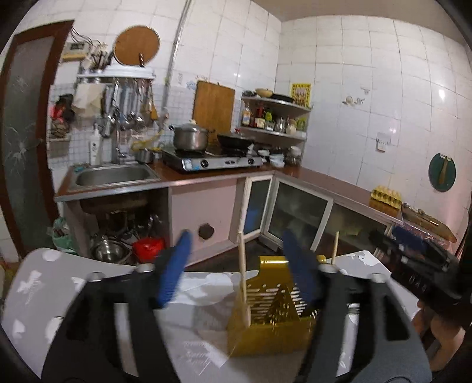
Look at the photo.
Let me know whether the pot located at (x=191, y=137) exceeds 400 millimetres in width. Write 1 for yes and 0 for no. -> 0
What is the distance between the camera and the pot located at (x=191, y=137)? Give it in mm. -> About 1116 millimetres
